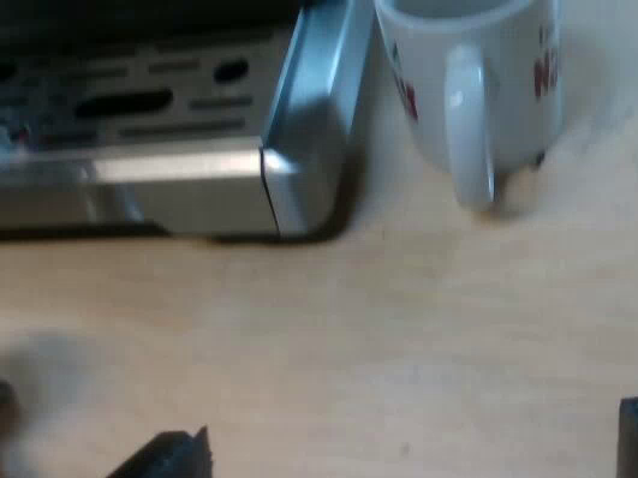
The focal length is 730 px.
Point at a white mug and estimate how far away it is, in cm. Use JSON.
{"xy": [476, 63], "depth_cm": 30.3}
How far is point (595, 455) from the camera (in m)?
0.280
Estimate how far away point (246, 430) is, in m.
0.319
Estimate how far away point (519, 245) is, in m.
0.344
